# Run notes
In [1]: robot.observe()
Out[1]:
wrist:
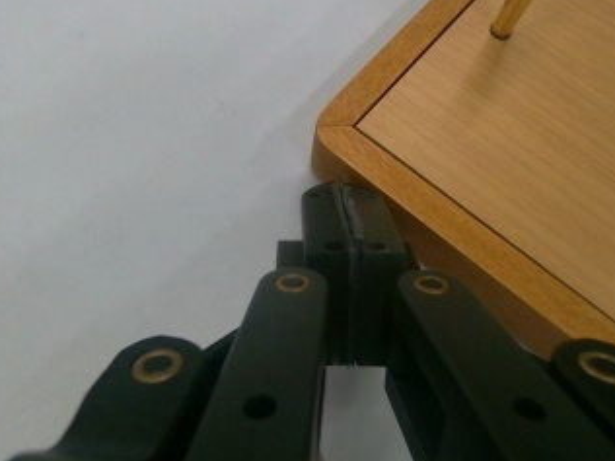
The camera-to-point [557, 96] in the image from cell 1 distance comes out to 12.8cm.
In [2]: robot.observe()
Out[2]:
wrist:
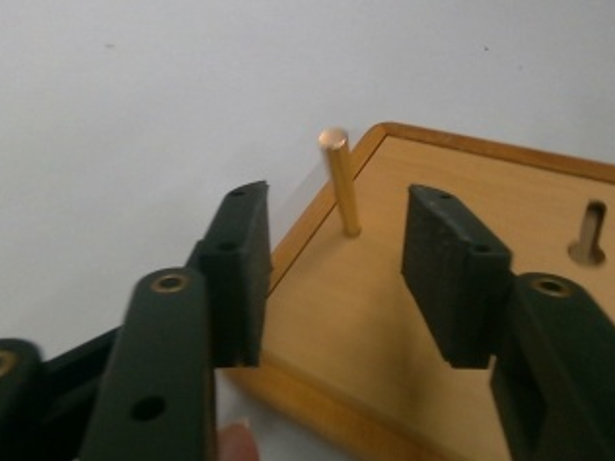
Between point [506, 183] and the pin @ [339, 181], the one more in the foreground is the pin @ [339, 181].
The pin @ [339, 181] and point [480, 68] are 16.8cm apart.
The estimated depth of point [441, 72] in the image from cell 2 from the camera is 23.4cm.
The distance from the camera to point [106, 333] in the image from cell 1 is 10.3cm.
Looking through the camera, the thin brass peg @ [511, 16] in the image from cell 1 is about 12.3cm away.
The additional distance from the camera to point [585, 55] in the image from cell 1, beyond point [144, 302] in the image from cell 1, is 2.8cm.
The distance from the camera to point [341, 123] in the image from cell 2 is 20.2cm.
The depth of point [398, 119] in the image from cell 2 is 21.0cm.
